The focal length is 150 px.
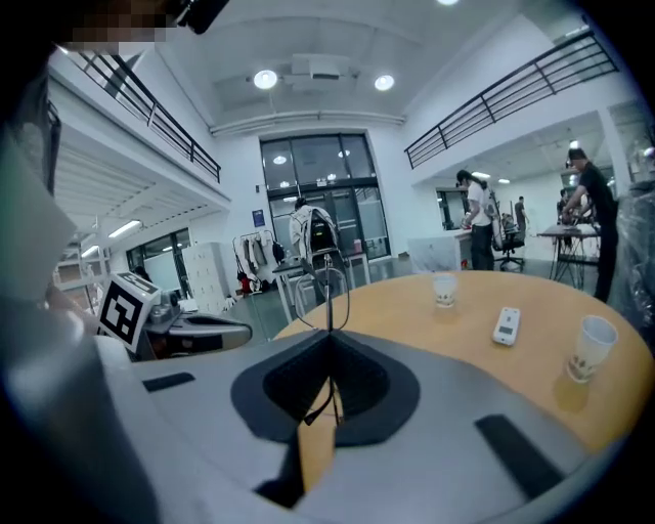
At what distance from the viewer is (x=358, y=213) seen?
14.670 feet

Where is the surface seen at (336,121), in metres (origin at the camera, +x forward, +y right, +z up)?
(3.759, 0.187, 4.026)

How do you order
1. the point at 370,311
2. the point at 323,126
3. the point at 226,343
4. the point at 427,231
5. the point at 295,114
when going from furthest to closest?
the point at 427,231, the point at 323,126, the point at 295,114, the point at 370,311, the point at 226,343

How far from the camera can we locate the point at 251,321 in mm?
2304

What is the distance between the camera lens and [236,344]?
0.537ft

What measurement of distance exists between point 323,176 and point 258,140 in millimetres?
2175

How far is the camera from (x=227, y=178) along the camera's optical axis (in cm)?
350.3

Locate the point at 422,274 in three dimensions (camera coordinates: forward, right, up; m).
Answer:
(0.680, 0.447, -0.094)

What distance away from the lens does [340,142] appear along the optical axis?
164.39 inches

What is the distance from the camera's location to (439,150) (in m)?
3.025

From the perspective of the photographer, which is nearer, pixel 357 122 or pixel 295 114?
pixel 295 114

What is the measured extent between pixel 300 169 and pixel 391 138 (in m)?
3.090

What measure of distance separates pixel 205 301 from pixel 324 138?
5818 millimetres

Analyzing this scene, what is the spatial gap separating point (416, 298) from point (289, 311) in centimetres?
170.6

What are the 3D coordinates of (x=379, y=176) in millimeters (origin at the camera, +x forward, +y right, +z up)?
(4211, 1473, 2365)

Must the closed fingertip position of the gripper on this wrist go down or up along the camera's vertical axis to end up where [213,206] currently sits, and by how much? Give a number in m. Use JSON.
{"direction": "up", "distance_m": 1.243}

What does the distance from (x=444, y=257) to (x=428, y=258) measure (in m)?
0.316

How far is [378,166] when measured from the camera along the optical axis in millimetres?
4104

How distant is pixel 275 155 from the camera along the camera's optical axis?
3.884 m

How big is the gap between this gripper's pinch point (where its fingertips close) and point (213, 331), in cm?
13.9

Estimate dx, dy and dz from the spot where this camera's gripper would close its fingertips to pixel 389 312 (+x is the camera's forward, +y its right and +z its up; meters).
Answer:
(0.347, 0.195, -0.128)

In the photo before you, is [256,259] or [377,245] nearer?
[256,259]

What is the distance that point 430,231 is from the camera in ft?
14.598

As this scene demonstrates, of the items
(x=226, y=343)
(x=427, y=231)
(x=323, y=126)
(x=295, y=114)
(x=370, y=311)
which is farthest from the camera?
(x=427, y=231)

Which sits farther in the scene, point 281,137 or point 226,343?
point 281,137

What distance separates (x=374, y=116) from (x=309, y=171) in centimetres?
264.6

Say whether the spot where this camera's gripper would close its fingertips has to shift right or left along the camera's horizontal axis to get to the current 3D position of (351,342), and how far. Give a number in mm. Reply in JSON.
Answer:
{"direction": "right", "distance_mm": 20}
